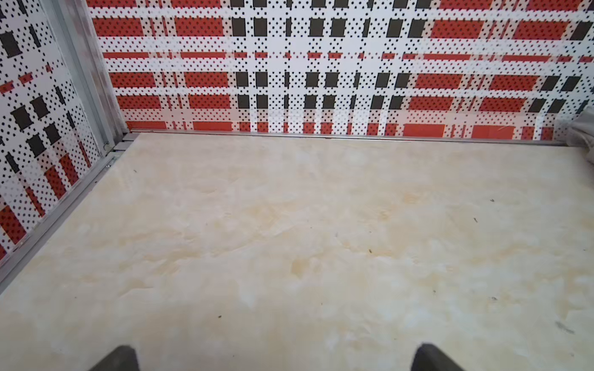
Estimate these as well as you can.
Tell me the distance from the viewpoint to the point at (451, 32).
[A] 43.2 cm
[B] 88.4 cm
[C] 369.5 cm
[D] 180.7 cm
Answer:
A
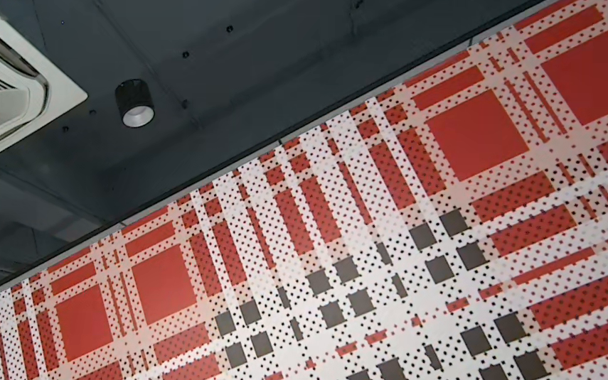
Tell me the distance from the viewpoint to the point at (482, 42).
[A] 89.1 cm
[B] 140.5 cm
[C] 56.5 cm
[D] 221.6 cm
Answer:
C
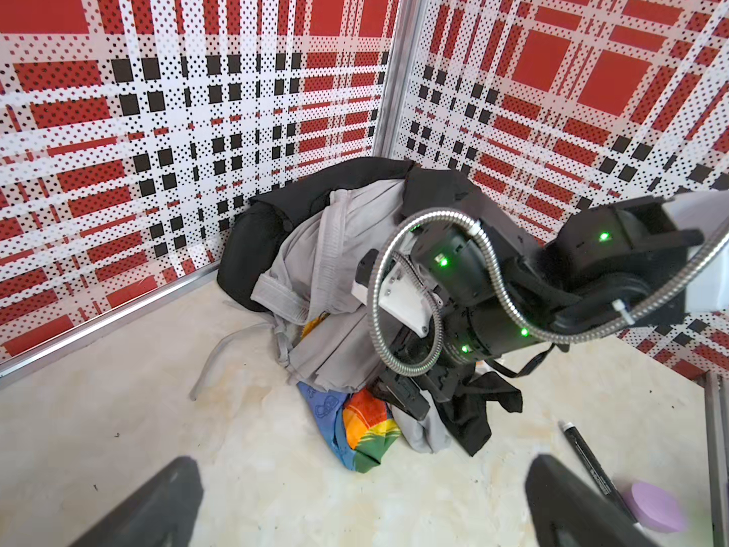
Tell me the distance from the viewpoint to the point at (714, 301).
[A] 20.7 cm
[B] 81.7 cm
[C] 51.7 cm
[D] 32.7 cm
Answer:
A
